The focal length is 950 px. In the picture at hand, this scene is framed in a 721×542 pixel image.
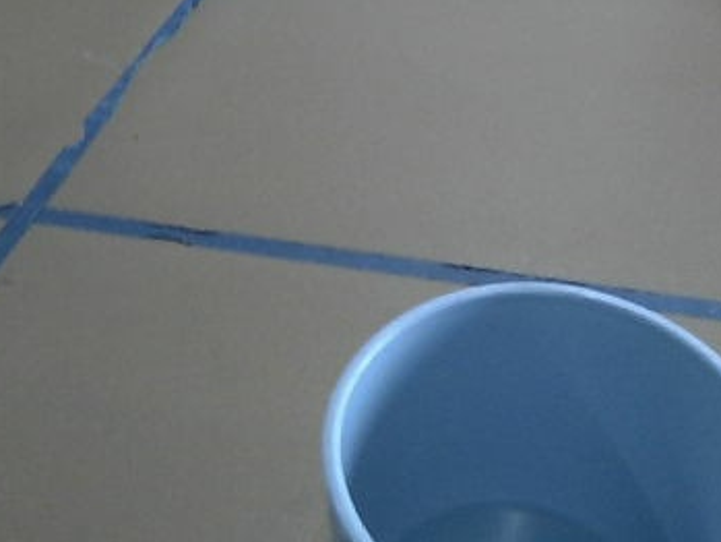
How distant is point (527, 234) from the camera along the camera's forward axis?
36.6 centimetres

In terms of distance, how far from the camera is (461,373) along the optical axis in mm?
195

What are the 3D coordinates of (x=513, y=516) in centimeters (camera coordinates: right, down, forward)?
(3.6, 5.7, 22.0)

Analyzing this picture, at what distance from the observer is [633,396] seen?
189 millimetres

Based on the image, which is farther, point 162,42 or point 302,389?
point 162,42

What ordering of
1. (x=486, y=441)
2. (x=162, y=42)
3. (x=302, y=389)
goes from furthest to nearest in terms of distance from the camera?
(x=162, y=42) → (x=302, y=389) → (x=486, y=441)

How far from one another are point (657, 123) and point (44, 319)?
0.897ft

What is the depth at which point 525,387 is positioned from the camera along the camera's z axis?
0.199 metres

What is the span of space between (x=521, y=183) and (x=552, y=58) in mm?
109

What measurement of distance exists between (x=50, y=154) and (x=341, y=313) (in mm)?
152

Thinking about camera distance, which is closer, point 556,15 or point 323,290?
point 323,290

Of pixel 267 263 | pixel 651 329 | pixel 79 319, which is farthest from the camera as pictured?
pixel 267 263

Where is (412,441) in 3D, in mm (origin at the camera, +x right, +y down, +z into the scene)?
(11, 36, 202)

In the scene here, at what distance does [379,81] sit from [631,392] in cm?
29.0

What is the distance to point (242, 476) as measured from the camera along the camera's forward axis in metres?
0.279

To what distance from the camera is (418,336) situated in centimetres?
18.2

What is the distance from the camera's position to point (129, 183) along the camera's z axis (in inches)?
15.32

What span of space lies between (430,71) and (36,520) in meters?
0.281

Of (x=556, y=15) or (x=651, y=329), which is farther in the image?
(x=556, y=15)

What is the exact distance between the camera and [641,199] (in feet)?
1.261

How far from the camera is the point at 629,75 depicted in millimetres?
461

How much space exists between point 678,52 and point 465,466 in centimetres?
33.7

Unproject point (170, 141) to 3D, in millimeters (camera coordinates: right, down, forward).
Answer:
(-79, -54, 411)
